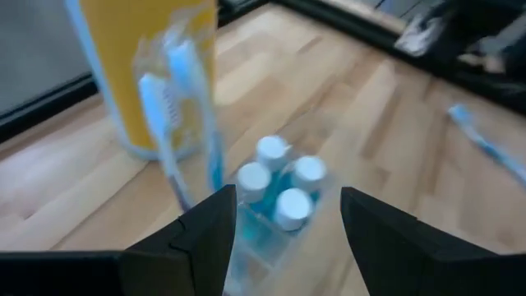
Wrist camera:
State the up/down offset of the white cap at (x=292, y=213) from the gripper's pointing line in the gripper's frame. Give it in inches. Return JSON. Use signs: + is up. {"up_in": -1.6}
How far would my fingertips travel in a straight line to get to the white lid at (x=273, y=146) in inches? Return JSON. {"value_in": 3.7}
How far ahead along the tool axis is the plastic-wrapped toothbrush at (x=459, y=113) from the TCP in inches? Return JSON. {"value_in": 12.7}
